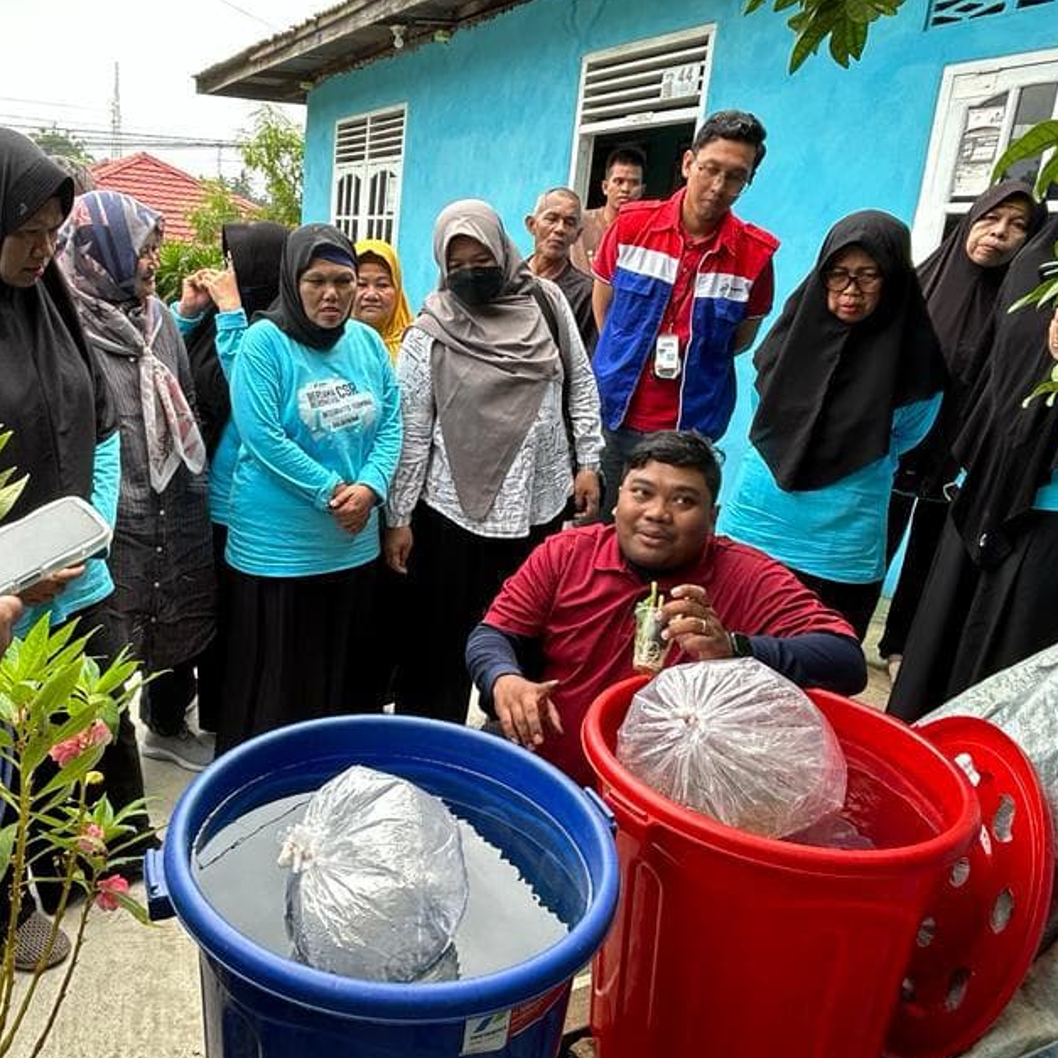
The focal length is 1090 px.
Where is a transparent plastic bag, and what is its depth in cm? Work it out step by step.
Location: (736, 746)
Edge pixels: (631, 707), (846, 790)
Size in pixels = sqrt((846 - 631)**2 + (790 - 707)**2) = 230 px
Real size ~ 25.0 cm
Distance from the camera = focal length * real size / size in pixels = 1090 * 25.0 / 230 = 118.5 cm
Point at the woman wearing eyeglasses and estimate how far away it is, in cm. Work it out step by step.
Location: (839, 415)
Edge pixels: (809, 584), (878, 211)
Size in pixels = sqrt((878 - 809)**2 + (584 - 211)**2) = 379 px
Real size ~ 83.0 cm
Distance from the camera = focal length * real size / size in pixels = 1090 * 83.0 / 379 = 238.7 cm
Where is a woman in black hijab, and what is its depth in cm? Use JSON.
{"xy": [24, 390], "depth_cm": 175.4}
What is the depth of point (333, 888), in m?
0.974
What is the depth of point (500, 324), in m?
2.527
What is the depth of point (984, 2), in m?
2.986
